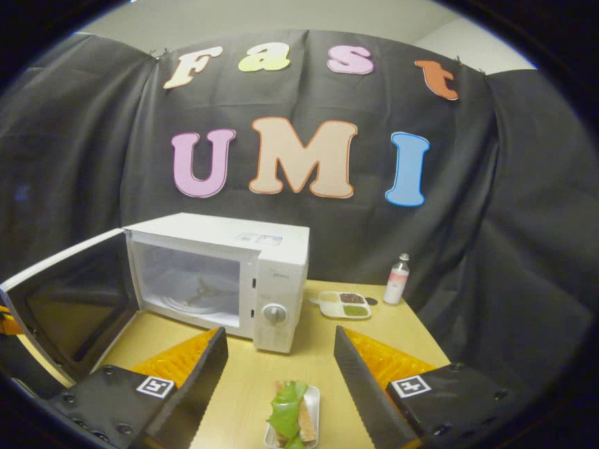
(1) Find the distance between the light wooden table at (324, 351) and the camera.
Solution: 449 mm
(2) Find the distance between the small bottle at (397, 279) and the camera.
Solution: 684 mm
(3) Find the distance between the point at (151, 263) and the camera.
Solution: 484 mm
